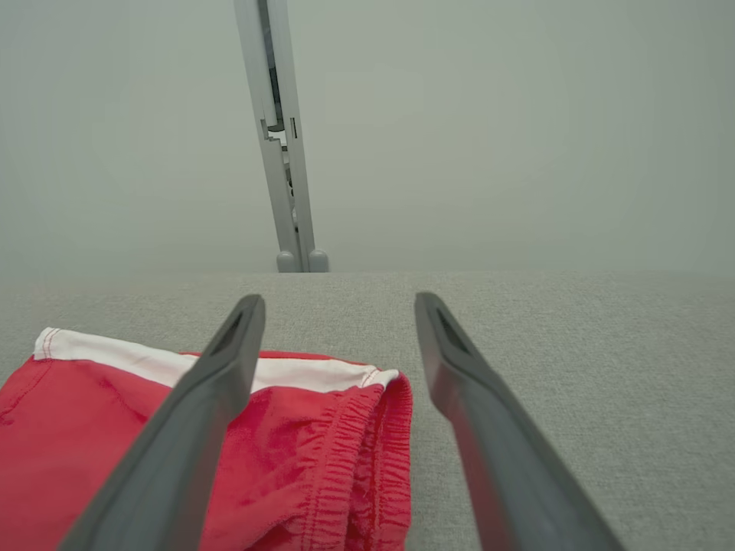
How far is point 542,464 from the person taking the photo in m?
0.067

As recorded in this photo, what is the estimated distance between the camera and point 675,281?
1.343 ft

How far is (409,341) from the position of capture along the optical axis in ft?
1.049

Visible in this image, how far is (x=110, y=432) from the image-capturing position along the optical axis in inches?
8.89

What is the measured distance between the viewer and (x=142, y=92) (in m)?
0.635

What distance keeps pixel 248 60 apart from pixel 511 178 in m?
0.494

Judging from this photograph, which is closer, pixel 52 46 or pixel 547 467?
pixel 547 467

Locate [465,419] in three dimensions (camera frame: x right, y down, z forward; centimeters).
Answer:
(1.9, 2.9, 7.9)

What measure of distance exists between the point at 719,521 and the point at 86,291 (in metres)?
0.572

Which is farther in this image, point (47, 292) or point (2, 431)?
point (47, 292)

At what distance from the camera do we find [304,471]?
16.2cm

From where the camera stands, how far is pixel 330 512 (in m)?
0.151

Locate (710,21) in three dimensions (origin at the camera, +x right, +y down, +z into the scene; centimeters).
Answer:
(50.1, -37.2, 57.5)

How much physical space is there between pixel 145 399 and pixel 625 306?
403 millimetres

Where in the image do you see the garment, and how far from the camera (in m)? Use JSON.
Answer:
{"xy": [79, 439], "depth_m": 0.222}

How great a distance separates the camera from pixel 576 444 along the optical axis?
0.236 meters

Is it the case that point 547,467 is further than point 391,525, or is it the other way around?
point 391,525

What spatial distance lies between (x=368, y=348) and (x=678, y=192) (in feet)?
2.264
